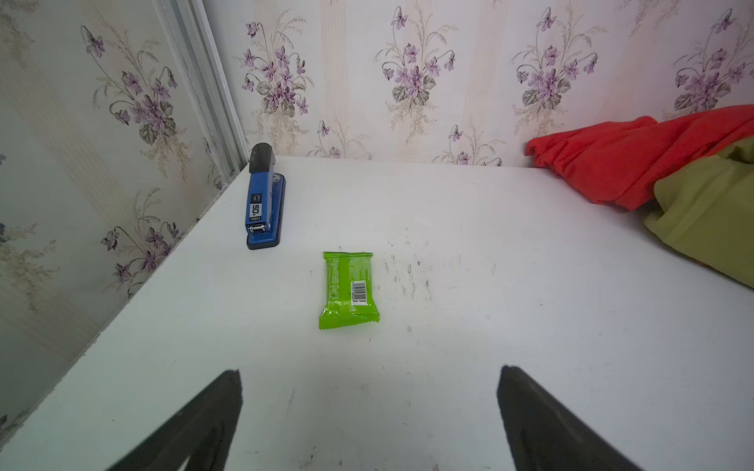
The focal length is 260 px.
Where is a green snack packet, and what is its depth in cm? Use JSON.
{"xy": [349, 309], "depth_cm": 24.0}
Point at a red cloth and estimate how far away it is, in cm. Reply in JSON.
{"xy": [611, 159], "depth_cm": 35.4}
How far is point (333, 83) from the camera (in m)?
0.444
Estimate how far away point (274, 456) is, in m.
0.175
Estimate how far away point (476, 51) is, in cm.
40.5
